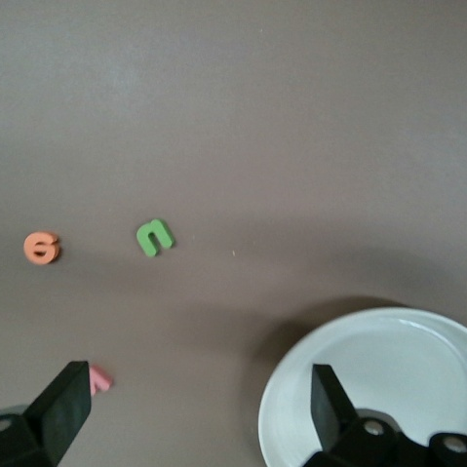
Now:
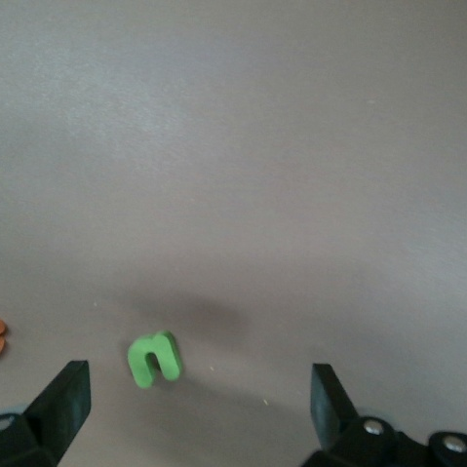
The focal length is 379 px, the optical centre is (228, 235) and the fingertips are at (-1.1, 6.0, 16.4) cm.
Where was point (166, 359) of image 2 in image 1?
[162, 235]
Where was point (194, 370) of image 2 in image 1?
[182, 241]
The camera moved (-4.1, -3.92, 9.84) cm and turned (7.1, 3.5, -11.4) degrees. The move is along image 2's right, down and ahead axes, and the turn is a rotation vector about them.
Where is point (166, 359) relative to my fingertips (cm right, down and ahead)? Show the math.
Same point in image 1: (162, 235)
Lens distortion: small
With the camera's turn undone = (162, 235) rotated by (-7.1, -3.5, 11.4) degrees = (134, 267)
Parallax in y = 267 - 359 = -92 px
Pixels from centre = 267 - 235 = 32 px
Depth = (focal length * move down - pixels from centre * move ahead) / parallax = (379 * (-3.92) - 32 * 9.84) / (-92) = (-1485.68 - 314.88) / (-92) = -1800.56 / (-92) = 19.6 cm
Right of the camera = (x - centre x) * depth / focal length = (166 - 228) * 19.6 / 379 = -3.2 cm
Down from the camera = (y - centre y) * depth / focal length = (359 - 235) * 19.6 / 379 = 6.4 cm
Offset = (right, down, depth) - fingertips = (-3.2, 6.4, 19.6) - (-1.1, 6.0, 16.4) = (-2.1, 0.4, 3.2) cm
Between the fingers? no
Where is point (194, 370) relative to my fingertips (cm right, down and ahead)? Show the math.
Same point in image 1: (182, 241)
Lens distortion: small
With the camera's turn undone = (182, 241) rotated by (-7.1, -3.5, 11.4) degrees = (153, 277)
Parallax in y = 277 - 370 = -93 px
Pixels from centre = 277 - 235 = 42 px
Depth = (focal length * move down - pixels from centre * move ahead) / parallax = (379 * (-3.92) - 42 * 9.84) / (-93) = (-1485.68 - 413.28) / (-93) = -1898.96 / (-93) = 20.4 cm
Right of the camera = (x - centre x) * depth / focal length = (194 - 228) * 20.4 / 379 = -1.8 cm
Down from the camera = (y - centre y) * depth / focal length = (370 - 235) * 20.4 / 379 = 7.3 cm
Offset = (right, down, depth) - fingertips = (-1.8, 7.3, 20.4) - (-1.1, 6.0, 16.4) = (-0.7, 1.3, 4.0) cm
Between the fingers? no
